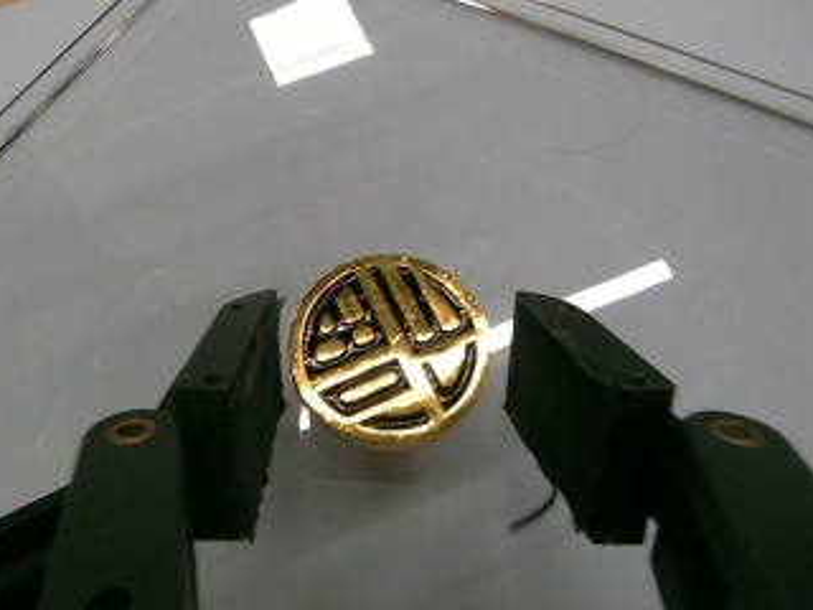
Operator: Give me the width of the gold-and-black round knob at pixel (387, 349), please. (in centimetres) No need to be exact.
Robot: 3 centimetres
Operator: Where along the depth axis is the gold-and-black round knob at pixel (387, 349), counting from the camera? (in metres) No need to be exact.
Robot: 0.09 metres
